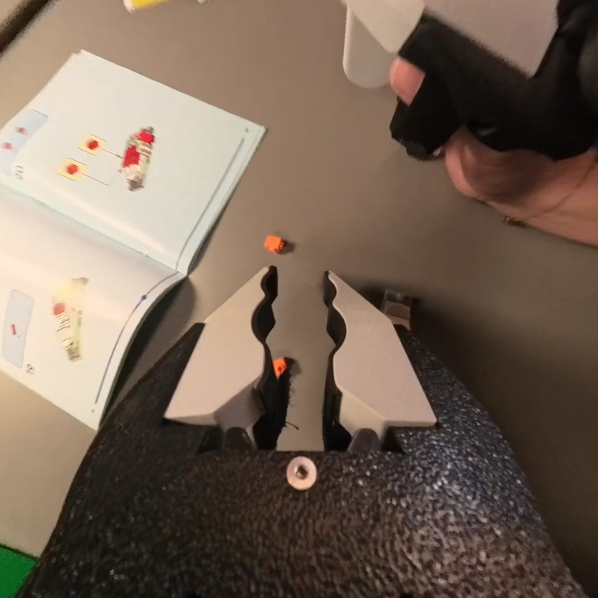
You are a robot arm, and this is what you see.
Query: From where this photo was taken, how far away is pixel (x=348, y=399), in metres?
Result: About 0.068m.
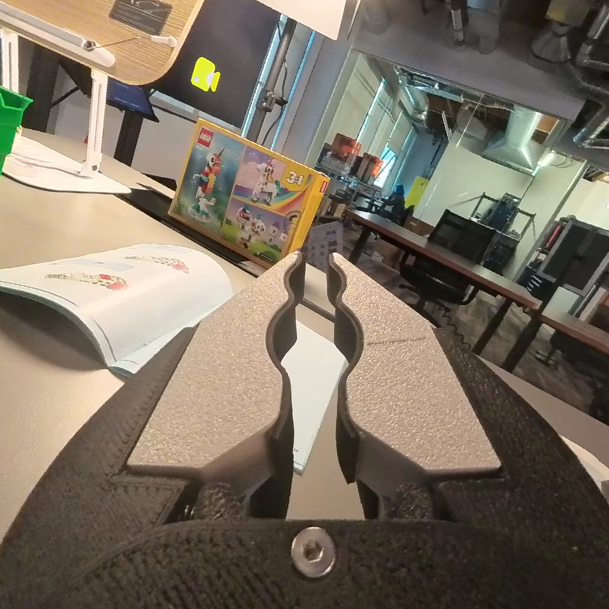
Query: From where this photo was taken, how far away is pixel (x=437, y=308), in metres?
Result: About 3.593m.
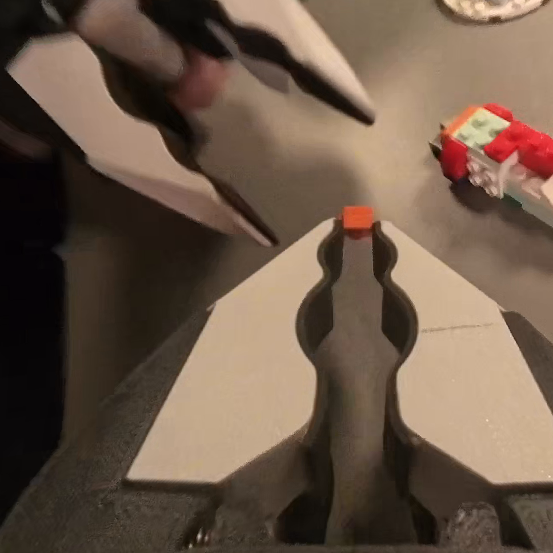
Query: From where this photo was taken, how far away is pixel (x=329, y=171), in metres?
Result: About 0.210m.
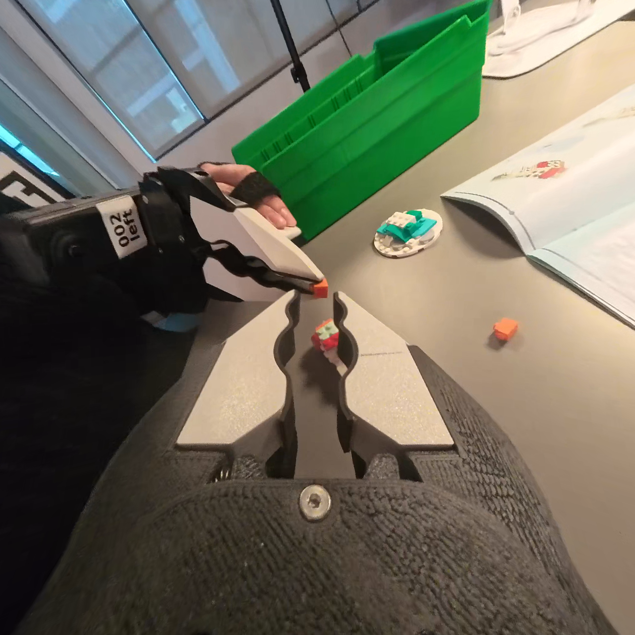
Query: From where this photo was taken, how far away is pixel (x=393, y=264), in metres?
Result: About 0.245m.
